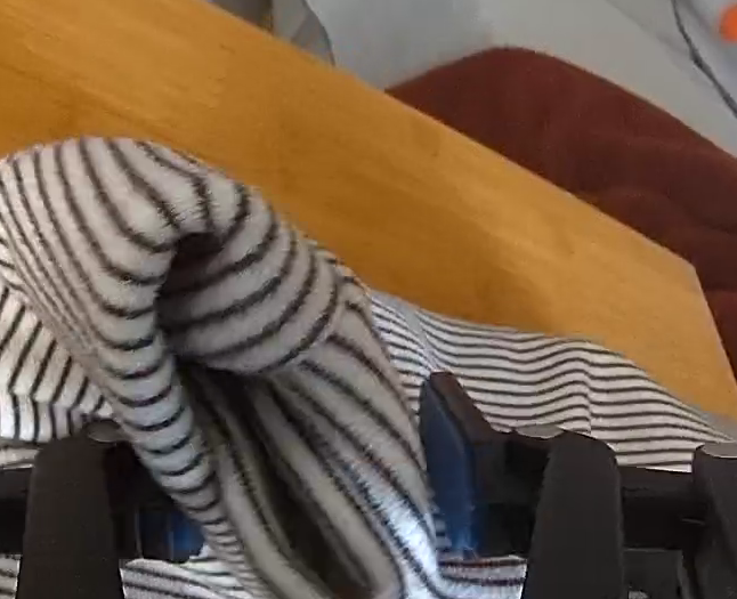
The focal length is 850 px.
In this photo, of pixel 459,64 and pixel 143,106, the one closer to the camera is pixel 143,106.
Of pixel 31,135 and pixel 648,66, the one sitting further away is pixel 648,66.
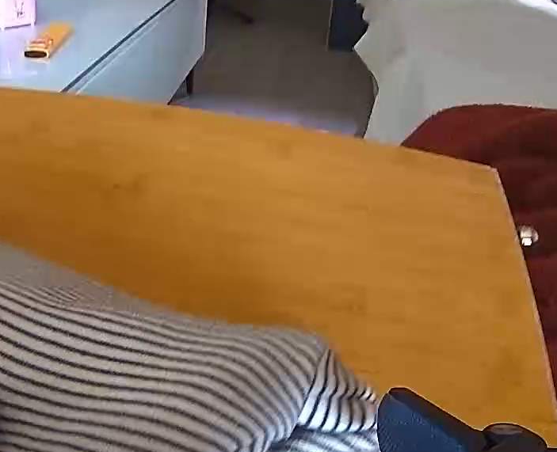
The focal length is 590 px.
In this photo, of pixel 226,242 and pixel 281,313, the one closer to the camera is pixel 281,313.
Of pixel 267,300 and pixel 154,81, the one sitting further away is pixel 154,81.
